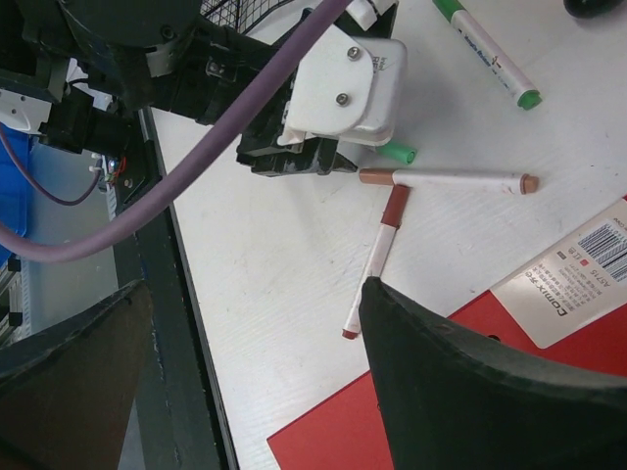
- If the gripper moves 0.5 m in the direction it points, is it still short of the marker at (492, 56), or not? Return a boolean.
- false
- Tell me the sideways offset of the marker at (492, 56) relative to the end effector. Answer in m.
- 0.157 m to the right.
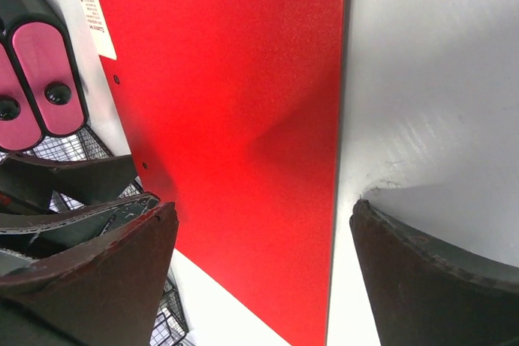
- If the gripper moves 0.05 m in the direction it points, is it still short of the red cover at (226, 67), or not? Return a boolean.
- true
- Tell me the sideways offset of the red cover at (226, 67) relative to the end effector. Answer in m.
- 0.020 m to the left.
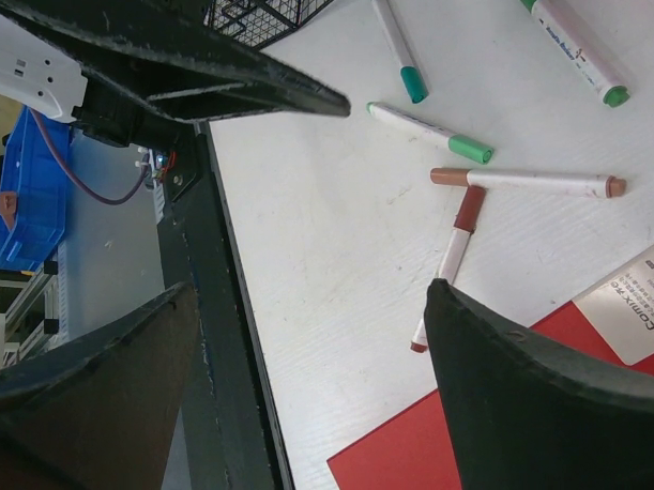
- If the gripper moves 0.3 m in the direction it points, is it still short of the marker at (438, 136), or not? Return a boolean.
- false
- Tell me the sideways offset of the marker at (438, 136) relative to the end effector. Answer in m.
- 0.094 m to the right.
